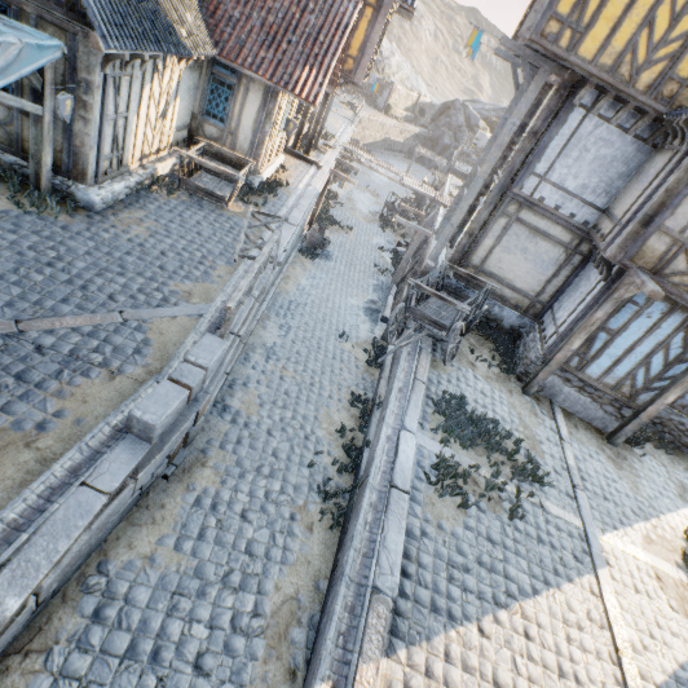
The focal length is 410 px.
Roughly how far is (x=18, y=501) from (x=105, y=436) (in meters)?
1.14

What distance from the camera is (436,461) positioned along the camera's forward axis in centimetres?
789

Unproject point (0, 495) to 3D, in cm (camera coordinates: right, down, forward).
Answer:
(-377, 166, 486)

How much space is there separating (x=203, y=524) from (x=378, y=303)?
13.1 metres

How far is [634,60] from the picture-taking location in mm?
8446

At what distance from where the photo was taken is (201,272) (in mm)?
9368

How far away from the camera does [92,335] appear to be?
692cm

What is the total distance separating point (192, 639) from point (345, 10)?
609 inches

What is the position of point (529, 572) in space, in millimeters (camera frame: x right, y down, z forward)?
(3060, 3724, 6847)

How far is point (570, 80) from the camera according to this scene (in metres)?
9.30

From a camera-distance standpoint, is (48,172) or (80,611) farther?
(48,172)

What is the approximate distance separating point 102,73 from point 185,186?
371 centimetres

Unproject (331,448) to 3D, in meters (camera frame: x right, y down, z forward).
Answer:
(-0.23, 2.16, 8.82)

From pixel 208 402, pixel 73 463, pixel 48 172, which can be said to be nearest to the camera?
pixel 73 463

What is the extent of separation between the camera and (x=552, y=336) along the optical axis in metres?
11.1

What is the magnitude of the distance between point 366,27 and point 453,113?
39.6 m

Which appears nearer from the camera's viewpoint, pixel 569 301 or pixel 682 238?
pixel 682 238

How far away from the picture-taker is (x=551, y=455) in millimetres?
9484

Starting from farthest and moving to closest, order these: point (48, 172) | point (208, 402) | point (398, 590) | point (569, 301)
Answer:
1. point (569, 301)
2. point (48, 172)
3. point (208, 402)
4. point (398, 590)

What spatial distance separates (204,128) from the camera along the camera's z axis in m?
13.1

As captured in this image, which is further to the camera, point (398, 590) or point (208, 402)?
point (208, 402)

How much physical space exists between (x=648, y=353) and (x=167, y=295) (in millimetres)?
11275

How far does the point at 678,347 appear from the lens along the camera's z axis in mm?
9675
